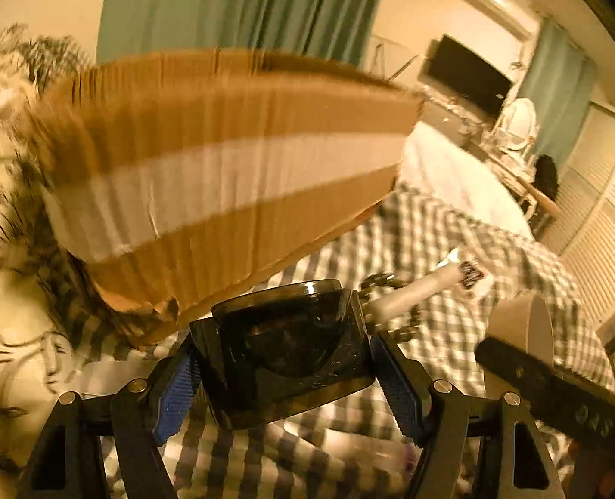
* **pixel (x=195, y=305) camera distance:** 132 mm
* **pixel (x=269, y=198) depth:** 123 mm
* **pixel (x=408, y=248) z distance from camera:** 284 mm
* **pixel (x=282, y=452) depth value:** 120 mm
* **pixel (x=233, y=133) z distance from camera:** 85 mm
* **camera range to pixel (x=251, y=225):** 125 mm
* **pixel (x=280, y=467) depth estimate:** 112 mm
